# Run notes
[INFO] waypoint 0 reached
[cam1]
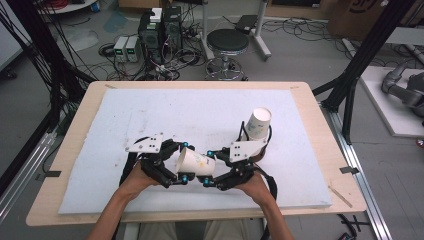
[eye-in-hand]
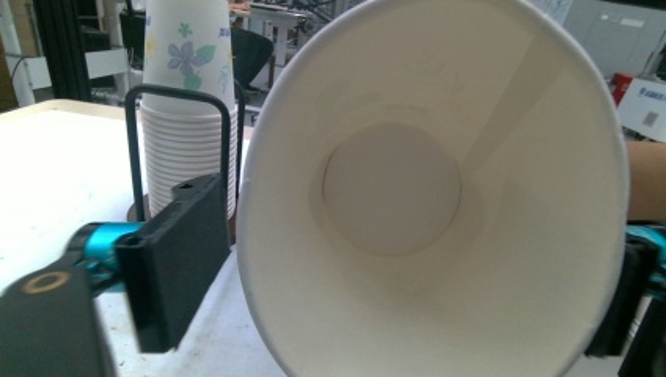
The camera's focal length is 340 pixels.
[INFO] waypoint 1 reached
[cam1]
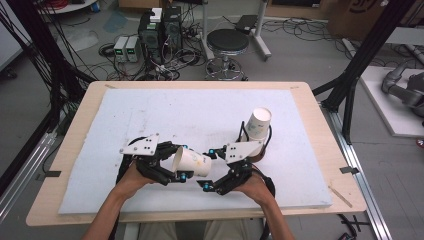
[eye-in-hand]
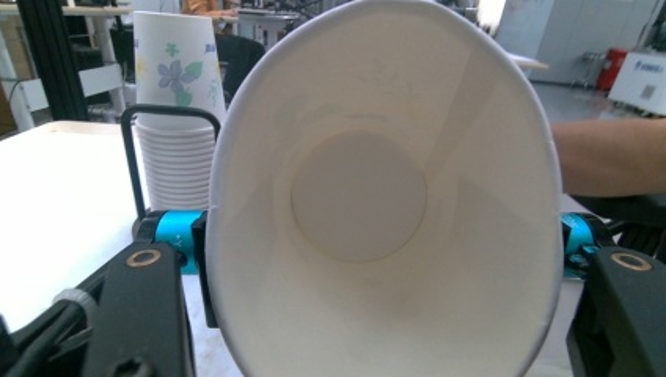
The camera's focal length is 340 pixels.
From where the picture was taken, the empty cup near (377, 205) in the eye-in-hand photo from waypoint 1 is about 4.0 inches away.
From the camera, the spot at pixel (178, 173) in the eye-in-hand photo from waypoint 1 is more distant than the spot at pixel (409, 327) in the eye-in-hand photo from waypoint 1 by 6.6 inches.
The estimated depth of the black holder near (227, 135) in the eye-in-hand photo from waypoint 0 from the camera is 9.7 inches.
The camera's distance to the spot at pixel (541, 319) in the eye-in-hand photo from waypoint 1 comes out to 2.9 inches.
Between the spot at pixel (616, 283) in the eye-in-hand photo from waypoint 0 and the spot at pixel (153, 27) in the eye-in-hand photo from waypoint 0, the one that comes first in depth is the spot at pixel (616, 283) in the eye-in-hand photo from waypoint 0.
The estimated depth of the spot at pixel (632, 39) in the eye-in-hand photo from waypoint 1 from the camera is 153.4 inches.
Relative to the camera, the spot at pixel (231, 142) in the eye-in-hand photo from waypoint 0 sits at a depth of 10.5 inches.
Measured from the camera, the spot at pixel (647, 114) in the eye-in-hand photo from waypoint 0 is 128.7 inches away.
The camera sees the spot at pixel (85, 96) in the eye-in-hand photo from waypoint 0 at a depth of 47.0 inches.
